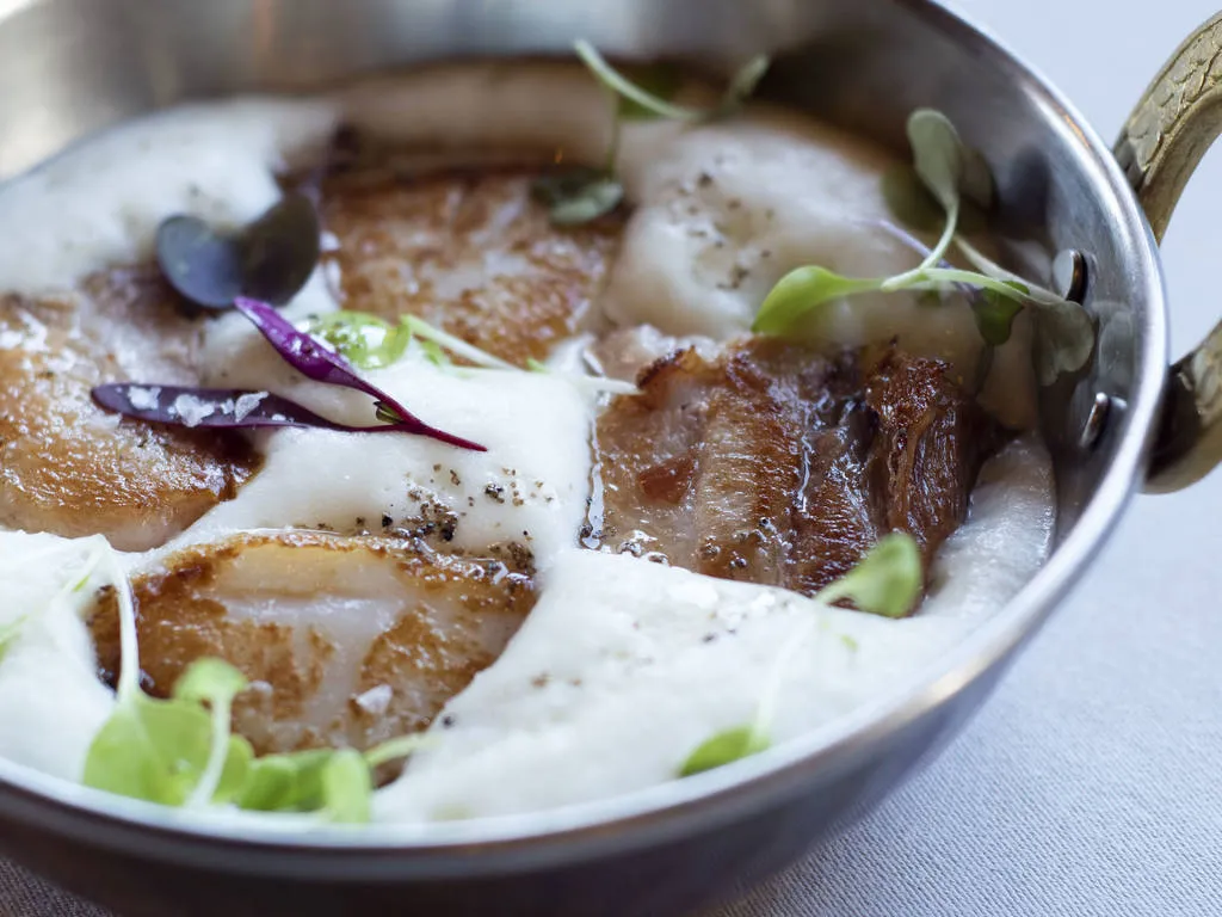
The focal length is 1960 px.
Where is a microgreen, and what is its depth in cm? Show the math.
Position in the image: (981, 285)
Edges: (798, 268), (1088, 317)
Size in the image = √((1088 − 798)² + (317 − 268)²) = 294 px
Actual size ≈ 3.2 cm
Distance from the camera = focal length × actual size / size in the image = 1960 × 3.2 / 294 = 21.3 cm
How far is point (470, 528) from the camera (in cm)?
19.7
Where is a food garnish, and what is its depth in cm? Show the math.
Position in the image: (265, 402)
Edges: (97, 388), (486, 450)
Size in the image = √((486 − 97)² + (450 − 388)²) = 394 px
Actual size ≈ 4.2 cm
Distance from the camera = focal length × actual size / size in the image = 1960 × 4.2 / 394 = 20.9 cm
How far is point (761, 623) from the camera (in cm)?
18.0
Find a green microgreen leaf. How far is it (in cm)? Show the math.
Position in the image: (164, 728)
Edges: (107, 553), (186, 800)
Size in the image = √((186 − 107)² + (800 − 553)²) = 259 px
Actual size ≈ 2.2 cm
Distance from the camera = focal length × actual size / size in the image = 1960 × 2.2 / 259 = 16.6 cm
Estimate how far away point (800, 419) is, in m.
0.21
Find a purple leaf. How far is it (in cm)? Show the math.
Position in the image: (220, 408)
Edges: (96, 394), (473, 445)
Size in the image = √((473 − 96)² + (445 − 394)²) = 380 px
Actual size ≈ 4.1 cm
Distance from the camera = focal length × actual size / size in the image = 1960 × 4.1 / 380 = 21.1 cm
